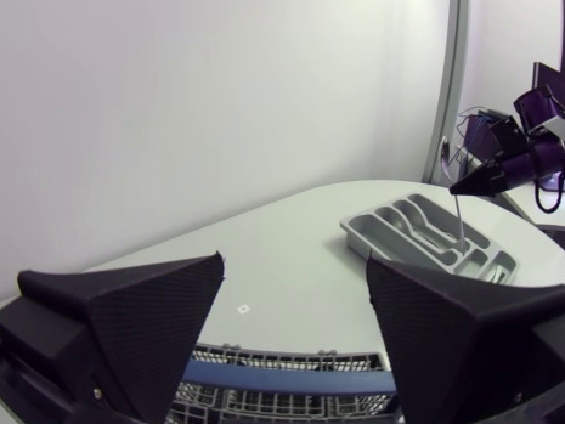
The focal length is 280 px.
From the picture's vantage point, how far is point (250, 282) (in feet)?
1.658

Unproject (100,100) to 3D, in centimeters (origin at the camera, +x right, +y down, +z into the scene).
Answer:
(-34.5, -19.6, 40.0)

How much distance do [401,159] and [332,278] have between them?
2.717 ft

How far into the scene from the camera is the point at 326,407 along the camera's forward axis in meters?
0.204

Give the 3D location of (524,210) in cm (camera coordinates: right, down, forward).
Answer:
(84.9, 1.6, 69.8)

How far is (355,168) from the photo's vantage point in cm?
94.3

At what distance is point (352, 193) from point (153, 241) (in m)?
0.564

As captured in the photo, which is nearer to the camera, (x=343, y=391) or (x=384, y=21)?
(x=343, y=391)

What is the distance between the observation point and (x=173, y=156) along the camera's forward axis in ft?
1.801

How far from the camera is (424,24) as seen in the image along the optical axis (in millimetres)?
825

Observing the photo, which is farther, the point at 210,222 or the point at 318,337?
the point at 210,222

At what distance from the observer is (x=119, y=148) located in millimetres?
468

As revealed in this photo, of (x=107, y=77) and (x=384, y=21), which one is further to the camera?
(x=384, y=21)

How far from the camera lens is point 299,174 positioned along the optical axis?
79.6 cm

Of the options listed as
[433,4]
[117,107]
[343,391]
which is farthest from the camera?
[433,4]

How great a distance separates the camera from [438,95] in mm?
1094

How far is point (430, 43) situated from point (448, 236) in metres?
0.886

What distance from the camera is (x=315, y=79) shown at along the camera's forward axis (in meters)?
0.674

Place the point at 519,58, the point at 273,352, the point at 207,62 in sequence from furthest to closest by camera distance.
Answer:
the point at 519,58, the point at 207,62, the point at 273,352

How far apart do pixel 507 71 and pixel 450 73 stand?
130.8cm

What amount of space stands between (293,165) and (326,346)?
512mm

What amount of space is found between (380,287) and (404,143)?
3.778 feet

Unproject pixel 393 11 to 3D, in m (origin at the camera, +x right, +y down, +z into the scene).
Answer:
(0.368, -0.688, 0.706)
